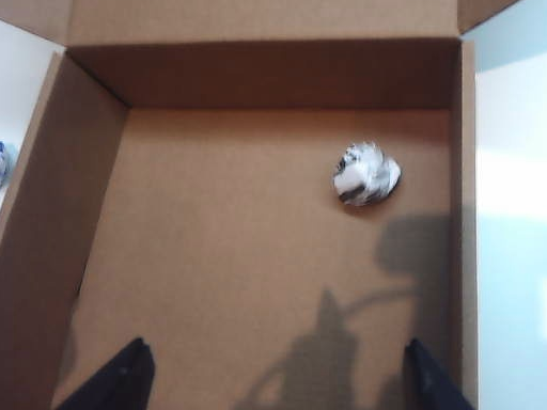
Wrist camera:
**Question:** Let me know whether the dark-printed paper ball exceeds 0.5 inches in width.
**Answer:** yes

